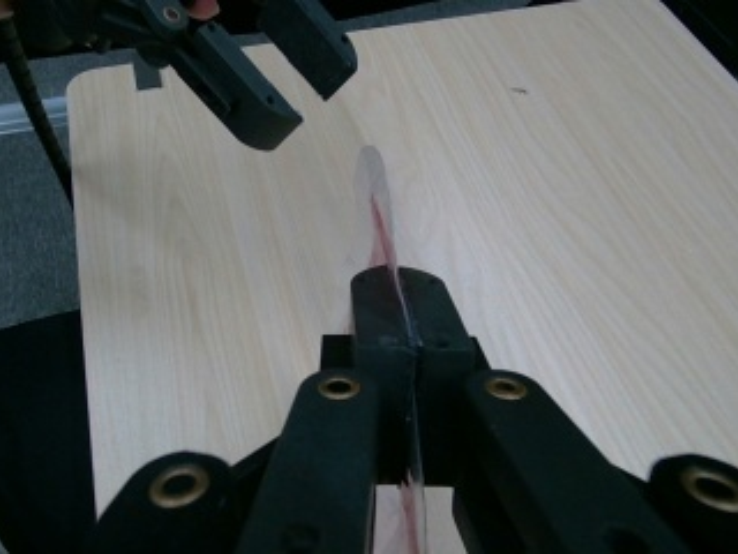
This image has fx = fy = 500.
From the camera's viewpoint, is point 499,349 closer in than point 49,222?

Yep

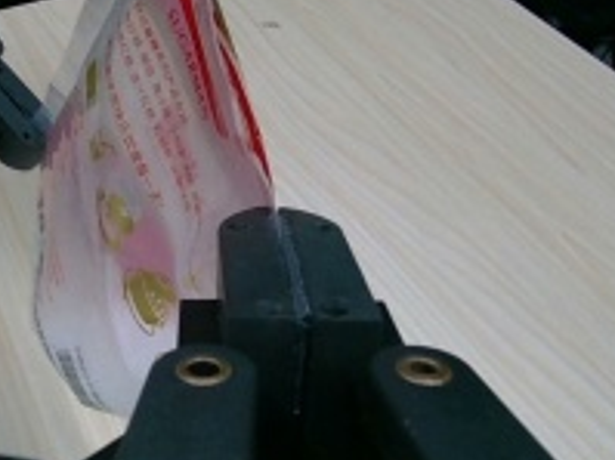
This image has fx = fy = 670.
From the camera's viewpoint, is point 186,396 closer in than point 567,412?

Yep

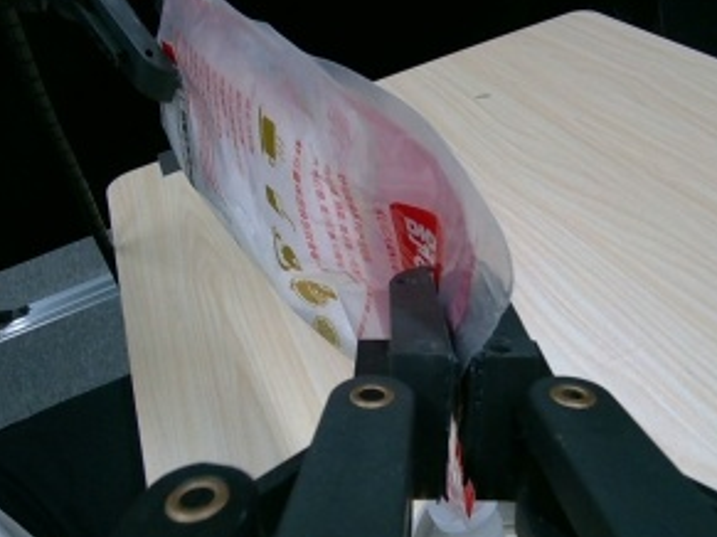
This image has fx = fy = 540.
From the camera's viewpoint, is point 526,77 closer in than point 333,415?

Nope

